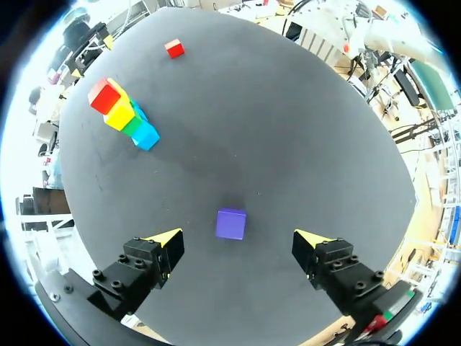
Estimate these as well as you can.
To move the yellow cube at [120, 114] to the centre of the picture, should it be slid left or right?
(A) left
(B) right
B

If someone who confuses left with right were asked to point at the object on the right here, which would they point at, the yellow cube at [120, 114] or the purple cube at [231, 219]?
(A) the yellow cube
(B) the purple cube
A

